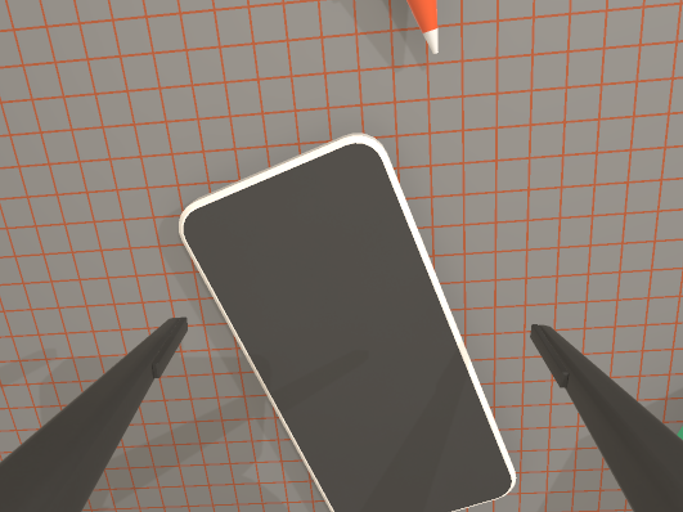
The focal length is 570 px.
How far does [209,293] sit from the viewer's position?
201mm

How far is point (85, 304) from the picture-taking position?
20.4cm

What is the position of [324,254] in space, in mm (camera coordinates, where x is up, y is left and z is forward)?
(1, 5, 185)

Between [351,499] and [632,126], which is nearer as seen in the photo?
[632,126]

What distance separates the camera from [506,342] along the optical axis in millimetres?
204

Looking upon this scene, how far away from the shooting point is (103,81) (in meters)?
0.18

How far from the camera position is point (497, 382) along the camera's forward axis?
210mm

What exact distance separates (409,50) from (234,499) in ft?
0.60

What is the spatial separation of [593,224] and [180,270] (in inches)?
5.48

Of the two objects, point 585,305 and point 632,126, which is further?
point 585,305

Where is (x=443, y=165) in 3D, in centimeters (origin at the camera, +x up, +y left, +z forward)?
(2.9, -3.2, 18.2)

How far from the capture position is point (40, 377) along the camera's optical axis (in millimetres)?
215

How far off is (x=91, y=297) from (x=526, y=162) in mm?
155

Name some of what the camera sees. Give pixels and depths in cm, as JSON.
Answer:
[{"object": "phone", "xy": [351, 335], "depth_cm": 19.5}]

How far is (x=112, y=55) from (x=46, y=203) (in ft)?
0.18

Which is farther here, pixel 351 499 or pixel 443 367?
pixel 351 499

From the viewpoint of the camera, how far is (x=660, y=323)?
0.654 ft

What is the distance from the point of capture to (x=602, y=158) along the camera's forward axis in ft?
0.59
